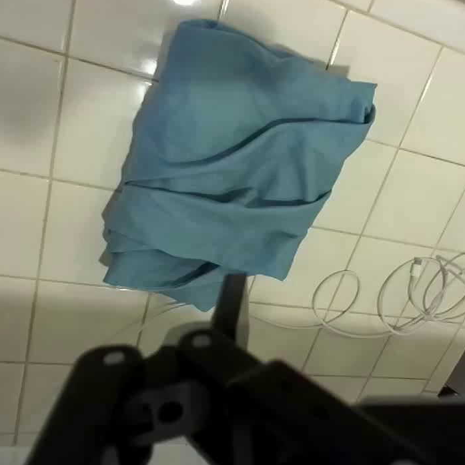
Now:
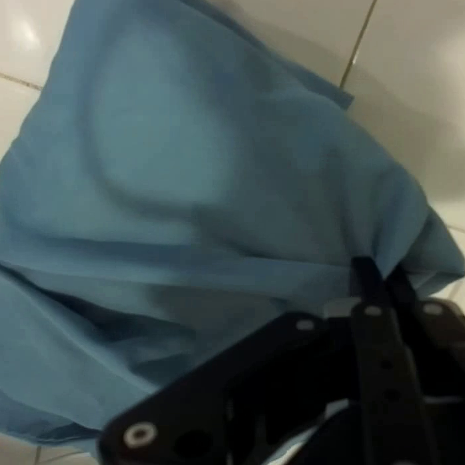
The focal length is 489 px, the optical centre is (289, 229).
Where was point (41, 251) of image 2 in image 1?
[194, 171]
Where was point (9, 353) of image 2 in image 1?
[170, 231]
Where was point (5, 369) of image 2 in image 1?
[167, 241]
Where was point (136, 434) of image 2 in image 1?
on the gripper
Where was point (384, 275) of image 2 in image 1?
on the gripper
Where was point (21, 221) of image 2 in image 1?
[179, 157]
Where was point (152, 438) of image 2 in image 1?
on the gripper
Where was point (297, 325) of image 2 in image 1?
on the gripper
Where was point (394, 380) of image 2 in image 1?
on the gripper
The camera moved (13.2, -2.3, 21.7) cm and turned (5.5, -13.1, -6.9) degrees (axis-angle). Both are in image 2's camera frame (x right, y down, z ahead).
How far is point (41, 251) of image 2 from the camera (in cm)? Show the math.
Match in image 1: (194, 171)
Lens distortion: small
Corrected for the turn = (194, 171) rotated by (-5.5, 13.1, 6.9) degrees = (312, 215)
Parallax in x = 312 - 41 = 271 px
Pixels from centre = 312 - 289 = 23 px
Depth = (focal length * move right - pixels from centre * move ahead) / parallax = (489 * 13.2 - 23 * 21.7) / 271 = (6454.8 - 499.1) / 271 = 5955.7 / 271 = 22.0 cm
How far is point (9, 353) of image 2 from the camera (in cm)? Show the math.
Match in image 1: (170, 231)
Lens distortion: small
Corrected for the turn = (170, 231) rotated by (-5.5, 13.1, 6.9) degrees = (281, 270)
Parallax in x = 281 - 9 = 272 px
Pixels from centre = 281 - 289 = -8 px
Depth = (focal length * move right - pixels from centre * move ahead) / parallax = (489 * 13.2 - (-8) * 21.7) / 272 = (6454.8 - (-173.6)) / 272 = 6628.4 / 272 = 24.4 cm
